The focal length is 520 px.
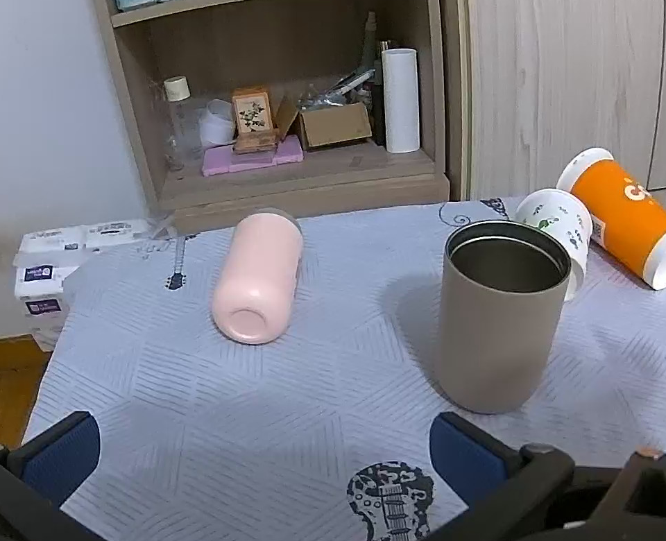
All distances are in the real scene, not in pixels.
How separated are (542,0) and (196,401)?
2.242 feet

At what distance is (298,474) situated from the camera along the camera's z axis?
28.3 centimetres

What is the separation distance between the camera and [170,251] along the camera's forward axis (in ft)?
1.615

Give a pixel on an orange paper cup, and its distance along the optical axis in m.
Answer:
[624, 216], 0.408 m

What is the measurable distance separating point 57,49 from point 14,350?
0.891 meters

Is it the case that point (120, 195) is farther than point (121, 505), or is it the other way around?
point (120, 195)

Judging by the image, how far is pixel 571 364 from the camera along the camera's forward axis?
0.340m

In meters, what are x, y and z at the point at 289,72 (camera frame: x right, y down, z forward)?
(-0.076, -0.388, 0.962)

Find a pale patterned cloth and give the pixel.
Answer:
[288,423]

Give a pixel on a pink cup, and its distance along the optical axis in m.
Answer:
(258,279), 0.359 m

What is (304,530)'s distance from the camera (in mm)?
251

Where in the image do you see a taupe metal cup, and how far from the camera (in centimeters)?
[503,311], 25.8 centimeters

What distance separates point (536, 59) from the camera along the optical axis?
675mm

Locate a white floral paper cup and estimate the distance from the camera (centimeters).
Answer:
(560, 223), 39.0 centimeters

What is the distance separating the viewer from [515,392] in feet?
0.977

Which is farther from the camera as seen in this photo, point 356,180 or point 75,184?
point 75,184

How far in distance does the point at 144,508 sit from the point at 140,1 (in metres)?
0.652

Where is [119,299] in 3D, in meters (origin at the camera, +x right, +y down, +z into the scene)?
(-0.190, 0.025, 0.435)

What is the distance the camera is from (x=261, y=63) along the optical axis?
0.944m

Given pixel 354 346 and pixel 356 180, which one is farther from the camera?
pixel 356 180

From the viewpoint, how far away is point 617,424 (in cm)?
29.2

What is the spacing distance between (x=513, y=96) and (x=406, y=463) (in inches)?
23.65
